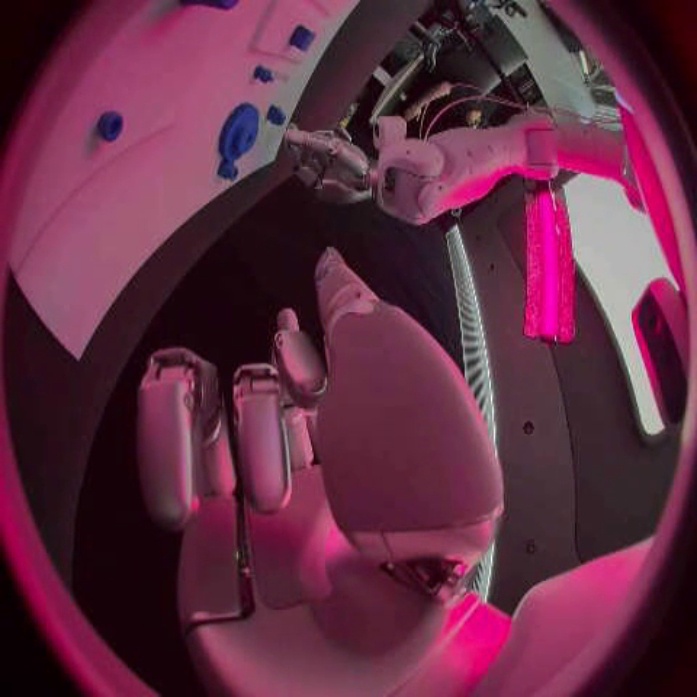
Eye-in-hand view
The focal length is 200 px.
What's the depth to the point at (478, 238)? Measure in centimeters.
189.2
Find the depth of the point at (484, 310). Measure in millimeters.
1533
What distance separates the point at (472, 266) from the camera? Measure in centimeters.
183.9
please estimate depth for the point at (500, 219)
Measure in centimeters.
166.3
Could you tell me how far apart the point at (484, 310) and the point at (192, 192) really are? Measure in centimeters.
203.0
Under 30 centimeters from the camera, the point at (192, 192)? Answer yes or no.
yes
